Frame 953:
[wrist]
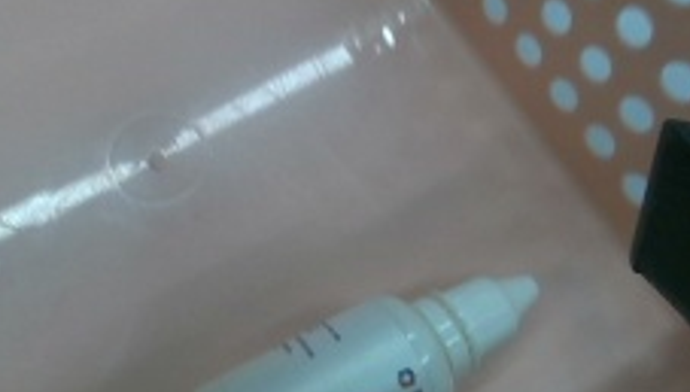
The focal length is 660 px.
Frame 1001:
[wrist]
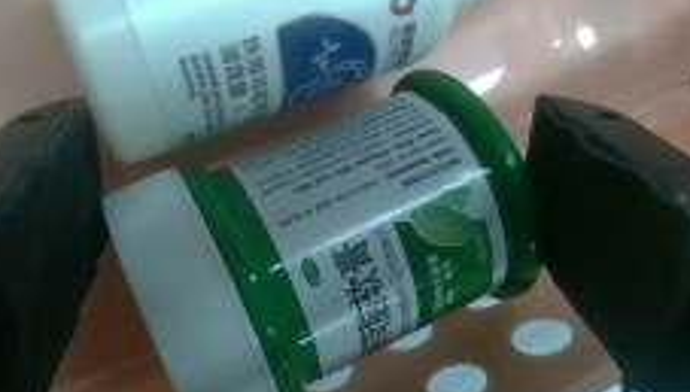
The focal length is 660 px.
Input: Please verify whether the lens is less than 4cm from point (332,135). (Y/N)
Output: N.
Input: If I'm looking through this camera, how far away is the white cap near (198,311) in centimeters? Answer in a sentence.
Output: The camera depth at the white cap near (198,311) is 7.9cm.
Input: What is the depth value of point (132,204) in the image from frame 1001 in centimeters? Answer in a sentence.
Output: The photo places point (132,204) in the image from frame 1001 at a depth of 7.9cm.
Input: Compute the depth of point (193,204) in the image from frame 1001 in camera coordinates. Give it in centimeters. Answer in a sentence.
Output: From the lens, point (193,204) in the image from frame 1001 is about 8.5cm away.
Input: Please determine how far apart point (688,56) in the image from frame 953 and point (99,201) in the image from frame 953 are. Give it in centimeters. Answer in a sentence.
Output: Point (688,56) in the image from frame 953 and point (99,201) in the image from frame 953 sit about 14.1cm from each other.
